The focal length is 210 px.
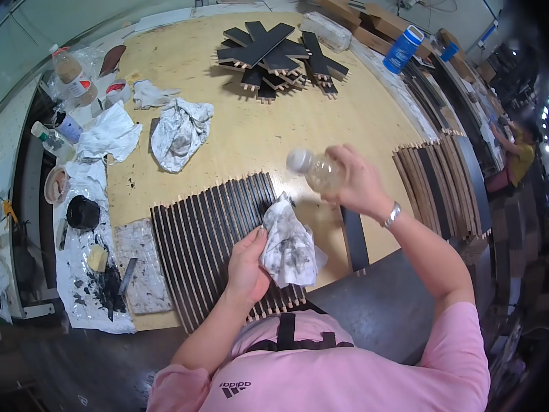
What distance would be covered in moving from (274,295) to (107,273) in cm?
43.2

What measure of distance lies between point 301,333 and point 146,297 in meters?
0.326

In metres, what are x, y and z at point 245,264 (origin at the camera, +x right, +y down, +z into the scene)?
(-0.042, 0.086, 0.298)

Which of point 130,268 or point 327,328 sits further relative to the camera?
point 327,328

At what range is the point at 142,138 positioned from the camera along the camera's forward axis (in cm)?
49.0

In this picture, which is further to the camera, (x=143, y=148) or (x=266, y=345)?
(x=143, y=148)

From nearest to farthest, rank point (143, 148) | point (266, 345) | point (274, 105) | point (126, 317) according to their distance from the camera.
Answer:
1. point (266, 345)
2. point (126, 317)
3. point (143, 148)
4. point (274, 105)

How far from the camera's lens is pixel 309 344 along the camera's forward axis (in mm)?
337

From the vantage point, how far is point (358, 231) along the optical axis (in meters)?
0.521

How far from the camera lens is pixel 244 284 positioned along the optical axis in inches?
11.69

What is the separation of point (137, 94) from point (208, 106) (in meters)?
0.267

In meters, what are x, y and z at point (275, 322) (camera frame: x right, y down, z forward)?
(0.005, 0.257, 0.414)

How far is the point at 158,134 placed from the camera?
45.5cm

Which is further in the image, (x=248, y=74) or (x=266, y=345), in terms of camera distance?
(x=248, y=74)

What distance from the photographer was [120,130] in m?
0.451

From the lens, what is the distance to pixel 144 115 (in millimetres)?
503

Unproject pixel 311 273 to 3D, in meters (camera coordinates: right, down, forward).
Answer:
(0.062, 0.109, 0.328)

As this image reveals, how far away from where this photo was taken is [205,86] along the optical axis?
0.540m

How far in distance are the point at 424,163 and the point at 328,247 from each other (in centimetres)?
38.6

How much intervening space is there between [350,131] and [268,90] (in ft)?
0.927

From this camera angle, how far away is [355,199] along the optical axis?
304 mm

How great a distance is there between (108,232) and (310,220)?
0.535 meters

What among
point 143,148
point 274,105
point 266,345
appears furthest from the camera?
point 274,105
